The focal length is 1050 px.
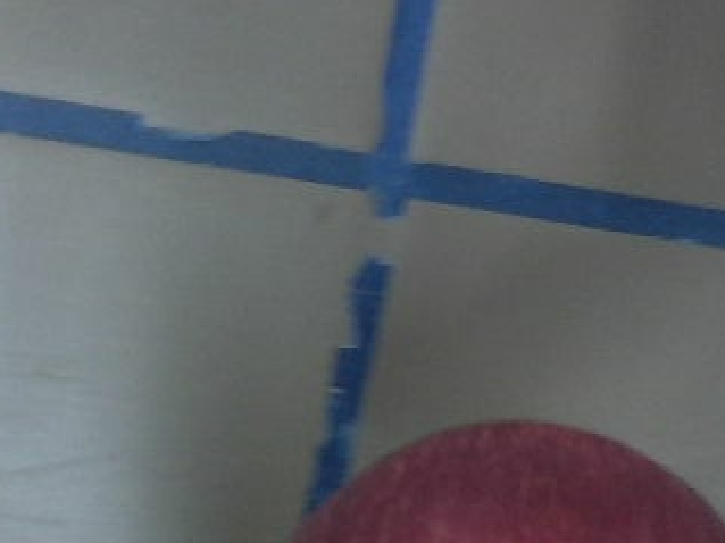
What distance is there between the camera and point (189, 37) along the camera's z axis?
26.6cm

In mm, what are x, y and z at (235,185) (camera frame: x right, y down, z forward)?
(-32, -22, 272)

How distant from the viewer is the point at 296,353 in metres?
0.280

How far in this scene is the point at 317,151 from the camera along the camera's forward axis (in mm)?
271

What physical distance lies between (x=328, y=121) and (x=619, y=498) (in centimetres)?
14.8

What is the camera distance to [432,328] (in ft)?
0.919

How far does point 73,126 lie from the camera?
0.268m

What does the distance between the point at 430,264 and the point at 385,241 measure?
0.044 feet

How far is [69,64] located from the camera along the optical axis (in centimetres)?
26.6

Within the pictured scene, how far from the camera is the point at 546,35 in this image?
0.268 meters

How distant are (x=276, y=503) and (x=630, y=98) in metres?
0.143

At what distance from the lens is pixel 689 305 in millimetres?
281

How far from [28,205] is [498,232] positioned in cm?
12.0

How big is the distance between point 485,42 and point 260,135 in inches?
2.43

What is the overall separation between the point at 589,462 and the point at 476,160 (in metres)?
0.132

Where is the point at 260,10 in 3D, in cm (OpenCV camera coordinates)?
(-2.5, -6.5, 26.5)

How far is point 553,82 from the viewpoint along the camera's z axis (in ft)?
0.887

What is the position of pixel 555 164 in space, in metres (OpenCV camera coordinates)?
(0.050, -0.028, 0.274)
